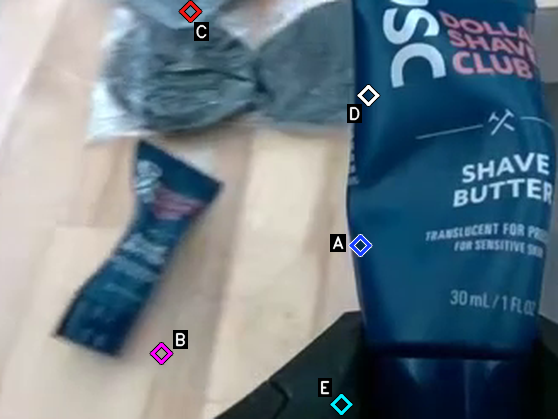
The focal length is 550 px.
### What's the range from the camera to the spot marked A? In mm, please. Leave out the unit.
92

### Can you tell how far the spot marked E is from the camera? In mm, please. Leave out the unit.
74

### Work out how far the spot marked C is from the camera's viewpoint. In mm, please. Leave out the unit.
328

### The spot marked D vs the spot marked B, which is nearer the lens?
spot marked D

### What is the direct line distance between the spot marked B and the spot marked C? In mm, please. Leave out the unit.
189

